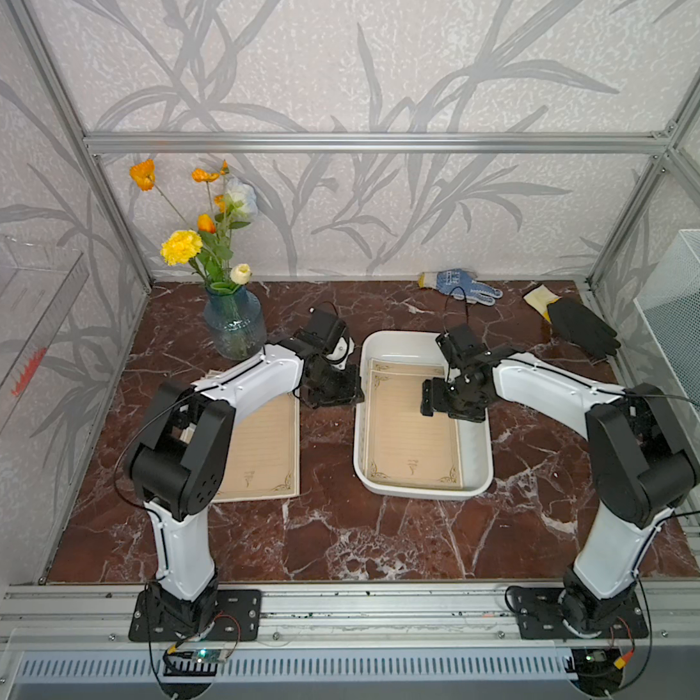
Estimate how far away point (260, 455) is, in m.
0.921
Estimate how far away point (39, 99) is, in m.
0.850
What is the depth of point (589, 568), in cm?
63.6
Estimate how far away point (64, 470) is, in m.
0.932
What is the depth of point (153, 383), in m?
1.044
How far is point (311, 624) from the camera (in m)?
0.746
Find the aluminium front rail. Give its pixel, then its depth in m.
(23, 617), 0.766 m
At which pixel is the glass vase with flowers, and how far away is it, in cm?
(237, 325), 99.8 cm
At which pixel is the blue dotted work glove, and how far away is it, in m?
(452, 282), 1.203 m
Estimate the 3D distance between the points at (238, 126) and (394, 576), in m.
0.892
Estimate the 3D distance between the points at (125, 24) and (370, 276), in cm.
74.5
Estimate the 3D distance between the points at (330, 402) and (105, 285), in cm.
63.2
